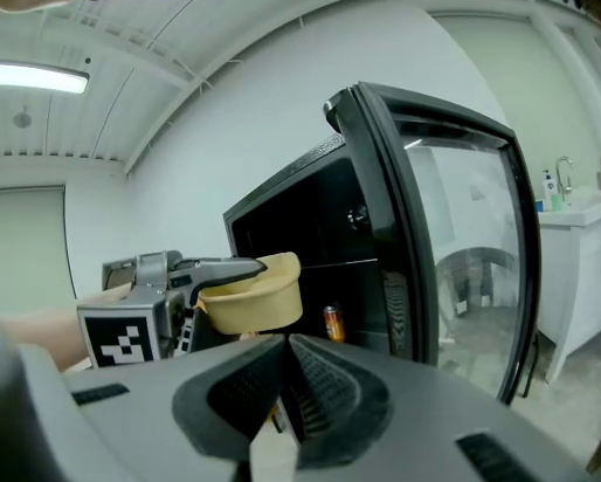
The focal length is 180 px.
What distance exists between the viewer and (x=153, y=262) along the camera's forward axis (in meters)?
0.128

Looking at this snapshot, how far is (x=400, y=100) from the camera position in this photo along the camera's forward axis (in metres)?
0.119

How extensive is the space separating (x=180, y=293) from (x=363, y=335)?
563 millimetres

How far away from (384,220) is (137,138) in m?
3.163

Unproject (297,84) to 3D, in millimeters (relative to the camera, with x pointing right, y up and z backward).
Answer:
(-2, 1099, -1021)

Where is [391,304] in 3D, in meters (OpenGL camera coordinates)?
(0.081, -0.056, -0.145)

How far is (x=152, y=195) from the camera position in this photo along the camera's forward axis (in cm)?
179.5

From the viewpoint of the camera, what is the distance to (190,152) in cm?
147.4

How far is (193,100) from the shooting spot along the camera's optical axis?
143.2 cm

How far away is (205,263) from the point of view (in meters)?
0.166

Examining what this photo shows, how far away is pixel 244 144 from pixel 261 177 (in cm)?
32.4

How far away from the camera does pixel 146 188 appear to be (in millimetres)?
1850

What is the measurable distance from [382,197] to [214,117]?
5.979 feet

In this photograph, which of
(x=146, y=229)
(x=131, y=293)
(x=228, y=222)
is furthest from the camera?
(x=146, y=229)

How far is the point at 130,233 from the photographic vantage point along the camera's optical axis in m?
1.945

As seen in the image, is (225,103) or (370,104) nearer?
(370,104)

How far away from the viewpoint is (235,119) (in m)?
1.236

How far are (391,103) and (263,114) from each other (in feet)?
4.445

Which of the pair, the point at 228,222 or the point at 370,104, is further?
the point at 228,222

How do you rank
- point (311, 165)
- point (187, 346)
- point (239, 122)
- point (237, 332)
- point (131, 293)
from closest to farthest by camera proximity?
point (131, 293) → point (187, 346) → point (237, 332) → point (311, 165) → point (239, 122)

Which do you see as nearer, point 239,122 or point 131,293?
point 131,293

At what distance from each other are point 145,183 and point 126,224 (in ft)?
2.298

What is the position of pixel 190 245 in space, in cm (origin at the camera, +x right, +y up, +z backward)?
(-108.6, -3.5, -155.5)
